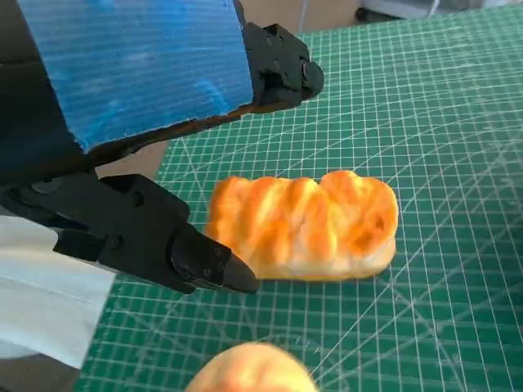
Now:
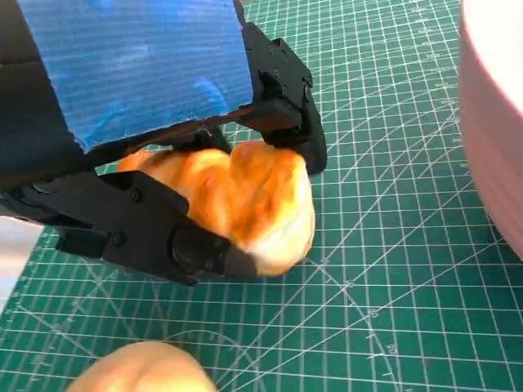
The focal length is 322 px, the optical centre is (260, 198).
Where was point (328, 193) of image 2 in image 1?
hidden
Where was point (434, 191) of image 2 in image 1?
[486, 224]
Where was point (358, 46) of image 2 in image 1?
[410, 85]
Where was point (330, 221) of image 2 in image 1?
hidden
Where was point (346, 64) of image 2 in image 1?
[399, 102]
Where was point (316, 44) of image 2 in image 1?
[370, 81]
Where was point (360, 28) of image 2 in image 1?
[410, 69]
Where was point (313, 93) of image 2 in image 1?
[370, 128]
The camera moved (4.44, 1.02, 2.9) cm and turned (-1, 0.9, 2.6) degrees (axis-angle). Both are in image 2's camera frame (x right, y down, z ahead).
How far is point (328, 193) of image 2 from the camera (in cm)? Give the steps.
Match in image 1: hidden, so can't triangulate
Estimated depth ≈ 18.1 cm
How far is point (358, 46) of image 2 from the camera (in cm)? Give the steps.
Match in image 1: (410, 85)
Lens distortion: small
Corrected for the turn = (410, 85) rotated by (1, -0.9, -2.6) degrees = (399, 73)
Shift in x = 399 − 358 = 41 px
Pixels from centre = 399 − 260 = 139 px
Depth = (focal length × move right − pixels from centre × move ahead) / shift = (322 × 4.44 − 139 × 2.9) / 41 = (1429.68 − 403.1) / 41 = 1026.58 / 41 = 25.0 cm
